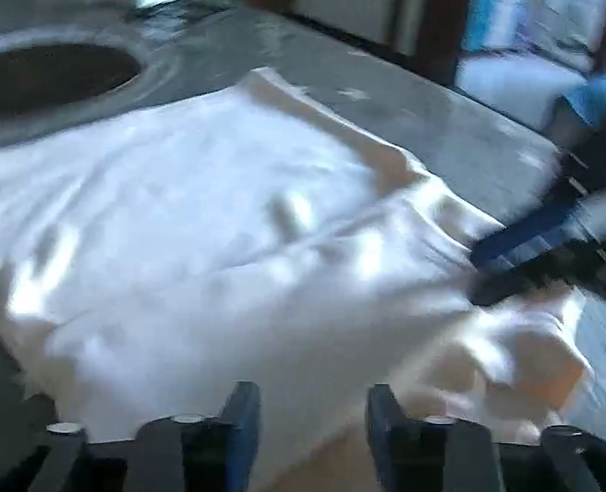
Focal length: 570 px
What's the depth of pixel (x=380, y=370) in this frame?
21.4 cm from the camera.
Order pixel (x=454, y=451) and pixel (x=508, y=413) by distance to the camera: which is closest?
Pixel (x=454, y=451) sits closer.
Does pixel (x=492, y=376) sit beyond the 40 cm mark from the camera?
no
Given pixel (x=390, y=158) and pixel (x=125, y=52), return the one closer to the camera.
Pixel (x=390, y=158) sits closer.
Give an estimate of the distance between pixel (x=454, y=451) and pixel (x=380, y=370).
I'd say 13.0 cm.
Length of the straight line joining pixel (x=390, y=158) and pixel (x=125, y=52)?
34.2 cm
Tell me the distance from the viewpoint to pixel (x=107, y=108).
43.1 cm.
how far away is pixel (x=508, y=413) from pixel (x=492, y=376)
About 1.8 cm, straight-line.
